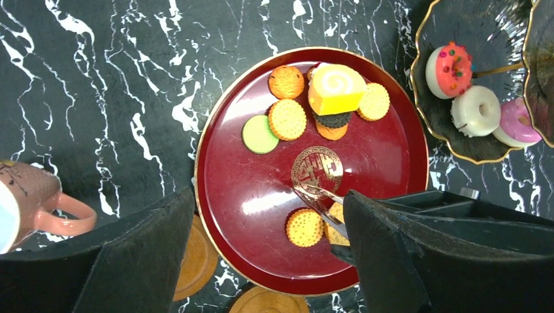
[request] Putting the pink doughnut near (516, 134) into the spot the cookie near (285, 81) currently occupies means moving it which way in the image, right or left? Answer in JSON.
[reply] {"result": "left"}
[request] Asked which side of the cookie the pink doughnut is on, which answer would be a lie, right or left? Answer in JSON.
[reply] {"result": "left"}
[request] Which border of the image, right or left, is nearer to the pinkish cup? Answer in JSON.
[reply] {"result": "left"}
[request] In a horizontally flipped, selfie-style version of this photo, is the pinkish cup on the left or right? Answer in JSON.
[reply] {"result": "right"}
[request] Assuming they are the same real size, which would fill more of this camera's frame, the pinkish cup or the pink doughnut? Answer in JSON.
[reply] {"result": "the pinkish cup"}
